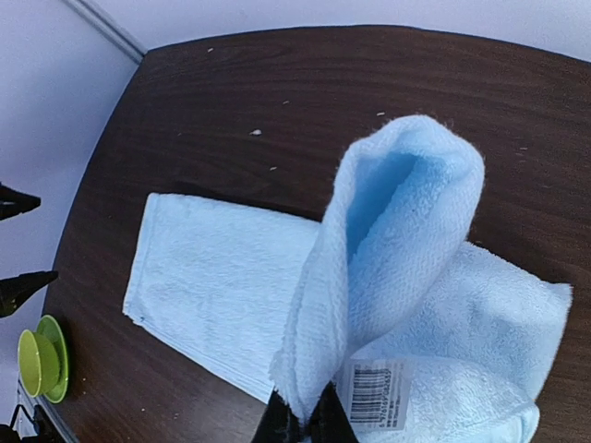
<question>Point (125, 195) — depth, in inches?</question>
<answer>16.0</answer>
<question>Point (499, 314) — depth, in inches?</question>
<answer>7.4</answer>
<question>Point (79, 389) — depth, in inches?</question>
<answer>13.7</answer>
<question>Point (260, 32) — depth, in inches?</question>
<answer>15.9</answer>
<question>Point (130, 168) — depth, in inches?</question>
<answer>16.5</answer>
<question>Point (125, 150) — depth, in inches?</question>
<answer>17.3</answer>
